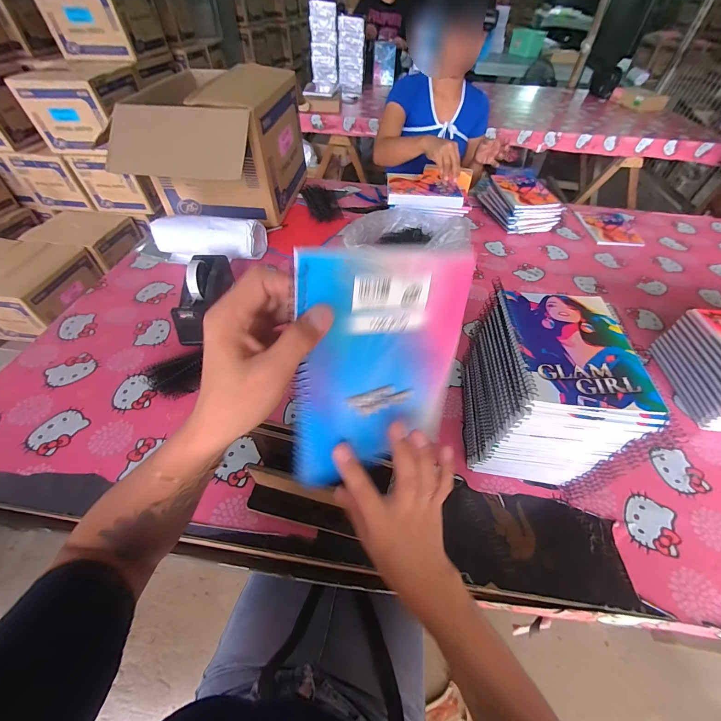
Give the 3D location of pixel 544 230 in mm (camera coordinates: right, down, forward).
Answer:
(601, -422, 1053)

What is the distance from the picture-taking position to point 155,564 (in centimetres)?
33.3

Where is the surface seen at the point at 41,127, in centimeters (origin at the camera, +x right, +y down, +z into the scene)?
(-180.4, -131.9, 189.3)

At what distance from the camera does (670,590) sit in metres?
0.432

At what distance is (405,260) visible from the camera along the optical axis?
23.4cm

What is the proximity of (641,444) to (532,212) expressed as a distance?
853mm

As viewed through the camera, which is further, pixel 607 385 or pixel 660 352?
pixel 660 352

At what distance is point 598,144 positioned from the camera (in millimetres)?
1878

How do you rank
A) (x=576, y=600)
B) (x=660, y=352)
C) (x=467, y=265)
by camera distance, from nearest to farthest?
1. (x=467, y=265)
2. (x=576, y=600)
3. (x=660, y=352)

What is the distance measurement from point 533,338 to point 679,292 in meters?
0.809

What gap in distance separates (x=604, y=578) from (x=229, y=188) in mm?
1243

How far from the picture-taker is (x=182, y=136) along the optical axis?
87.6cm

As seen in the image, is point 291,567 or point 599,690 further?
point 599,690

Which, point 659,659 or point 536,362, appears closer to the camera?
point 536,362

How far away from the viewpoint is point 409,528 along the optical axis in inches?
11.59

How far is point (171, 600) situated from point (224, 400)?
1430 millimetres

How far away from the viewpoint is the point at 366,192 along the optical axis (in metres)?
1.200

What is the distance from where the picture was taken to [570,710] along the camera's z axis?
1.013 meters

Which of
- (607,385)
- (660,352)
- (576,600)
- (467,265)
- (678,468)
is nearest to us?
(467,265)

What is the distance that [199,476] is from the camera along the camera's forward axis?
28.0 centimetres

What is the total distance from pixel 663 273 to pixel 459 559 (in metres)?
1.042

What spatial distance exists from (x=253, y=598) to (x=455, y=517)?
392 mm

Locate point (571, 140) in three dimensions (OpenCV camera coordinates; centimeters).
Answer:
(122.3, -126.7, 186.6)
